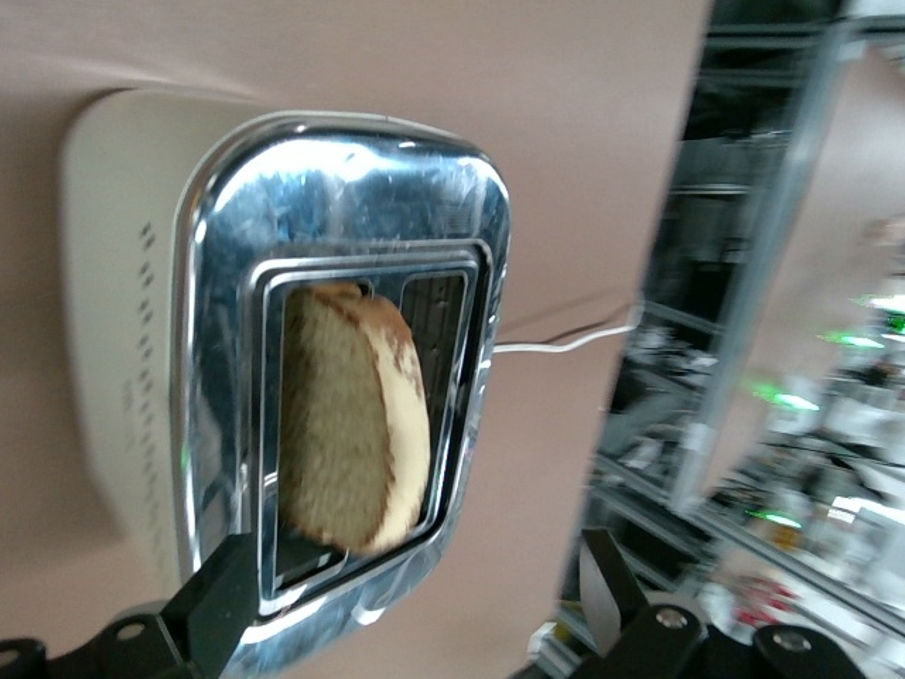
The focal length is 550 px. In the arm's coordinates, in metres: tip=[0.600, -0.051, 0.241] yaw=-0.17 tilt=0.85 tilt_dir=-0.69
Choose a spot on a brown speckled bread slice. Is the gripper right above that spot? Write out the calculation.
Brown speckled bread slice: at (351, 419)
Spot straight below the gripper: (278, 424)
Offset right in the image ≈ 0.017 m
Offset up in the image ≈ 0.007 m
Image right, in the arm's axes = (cos(yaw), sin(yaw)) = (cos(-0.17), sin(-0.17)) = (0.986, -0.169)
Image up, in the arm's axes = (-sin(yaw), cos(yaw)) = (0.169, 0.986)
Move = offset right · image right + offset up · image up = 0.017 · (0.986, -0.169) + 0.007 · (0.169, 0.986) = (0.018, 0.004) m
New position = tip + move = (0.600, -0.051) + (0.018, 0.004) = (0.618, -0.047) m
Distance to move = √(0.018² + 0.004²) = 0.018 m
Lined up (within 0.02 m)? 0.018 < 0.02, so yes
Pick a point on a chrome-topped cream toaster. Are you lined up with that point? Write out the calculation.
Chrome-topped cream toaster: at (212, 340)
Spot straight below the gripper: (278, 424)
Offset right in the image ≈ -0.020 m
Offset up in the image ≈ 0.050 m
Image right, in the arm's axes = (cos(yaw), sin(yaw)) = (cos(-0.17), sin(-0.17)) = (0.986, -0.169)
Image up, in the arm's axes = (-sin(yaw), cos(yaw)) = (0.169, 0.986)
Move = offset right · image right + offset up · image up = -0.020 · (0.986, -0.169) + 0.050 · (0.169, 0.986) = (-0.011, 0.053) m
New position = tip + move = (0.600, -0.051) + (-0.011, 0.053) = (0.589, 0.002) m
Distance to move = √((-0.011)² + 0.053²) = 0.054 m
Lined up (within 0.02 m)? 0.054 ≥ 0.02, so no
